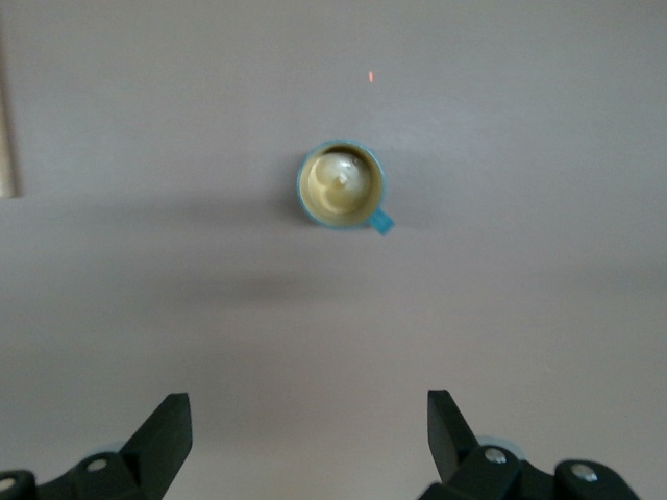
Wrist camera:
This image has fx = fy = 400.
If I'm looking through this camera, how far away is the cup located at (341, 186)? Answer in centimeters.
Approx. 46.5 cm
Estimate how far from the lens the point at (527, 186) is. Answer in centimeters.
Approx. 46.4 cm
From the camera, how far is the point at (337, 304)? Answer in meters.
Approx. 0.495 m
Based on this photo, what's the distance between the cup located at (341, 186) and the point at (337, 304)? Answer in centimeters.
Approx. 14.3 cm
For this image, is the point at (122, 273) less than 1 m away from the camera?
Yes
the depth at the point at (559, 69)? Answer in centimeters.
Approx. 43.9 cm
